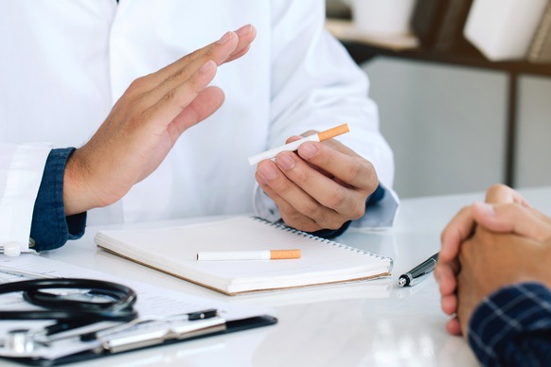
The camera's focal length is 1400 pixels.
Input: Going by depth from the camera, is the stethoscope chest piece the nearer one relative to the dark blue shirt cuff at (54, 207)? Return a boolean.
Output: True
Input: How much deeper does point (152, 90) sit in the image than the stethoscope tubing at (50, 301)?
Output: 0.25 meters
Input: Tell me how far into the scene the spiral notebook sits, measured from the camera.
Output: 1.26 meters
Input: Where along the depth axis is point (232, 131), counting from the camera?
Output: 1.62 meters
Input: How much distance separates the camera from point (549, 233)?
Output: 1.01 meters
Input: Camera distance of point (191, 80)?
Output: 1.22 meters
